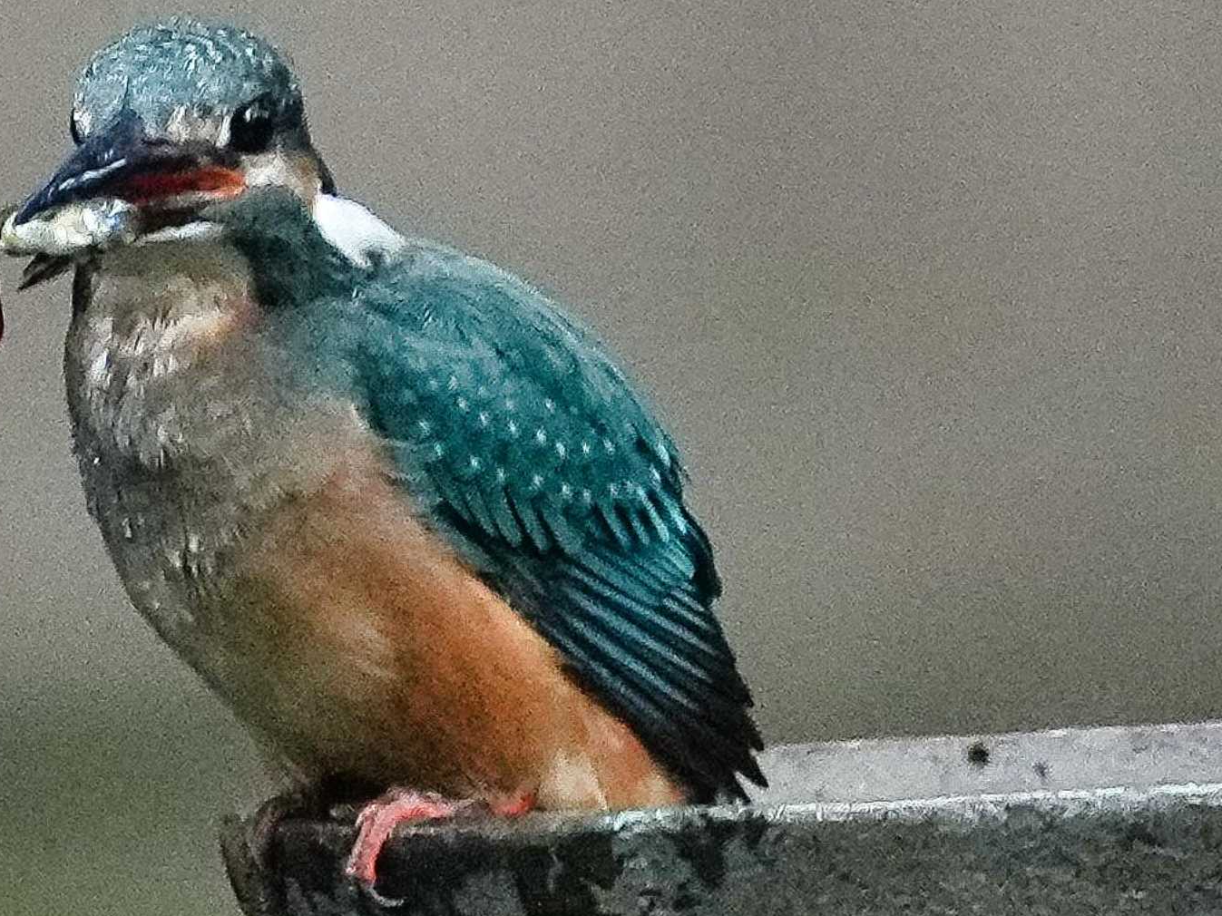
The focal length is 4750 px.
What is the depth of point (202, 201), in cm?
59.4
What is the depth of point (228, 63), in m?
0.593
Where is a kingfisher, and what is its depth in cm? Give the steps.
Location: (366, 465)
Edges: (76, 87), (649, 800)
Apparent span = √((649 − 76)² + (800 − 87)²) = 915 px
Physical span ≈ 11.8 cm
Distance = focal length × physical span / apparent span = 4750 × 11.8 / 915 = 61.3 cm
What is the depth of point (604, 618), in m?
0.625
